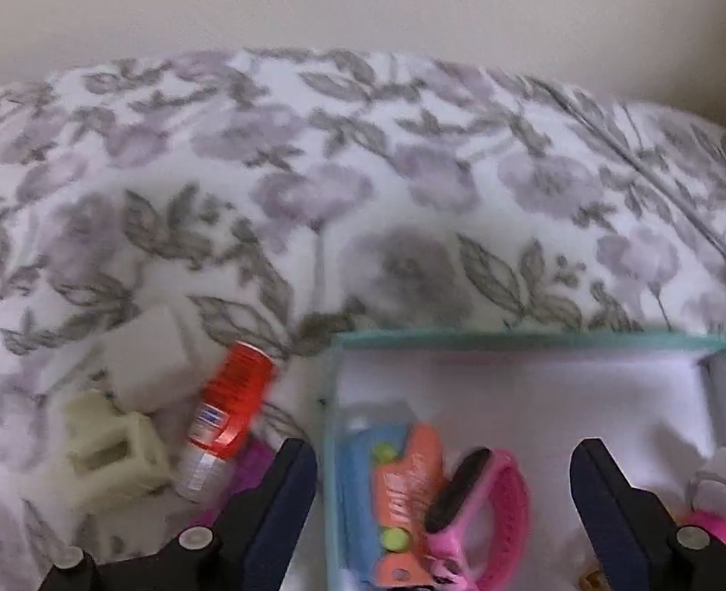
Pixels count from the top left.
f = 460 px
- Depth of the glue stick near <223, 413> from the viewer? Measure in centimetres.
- Close to 19 cm.
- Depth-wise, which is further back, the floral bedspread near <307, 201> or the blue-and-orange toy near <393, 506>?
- My answer is the floral bedspread.
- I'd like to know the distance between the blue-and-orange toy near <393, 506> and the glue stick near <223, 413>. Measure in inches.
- It's about 3 in.
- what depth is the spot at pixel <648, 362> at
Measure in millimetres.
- I'd say 226 mm.
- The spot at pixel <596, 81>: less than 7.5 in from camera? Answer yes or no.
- No.
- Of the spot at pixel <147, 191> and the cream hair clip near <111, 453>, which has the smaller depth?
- Closer: the cream hair clip near <111, 453>
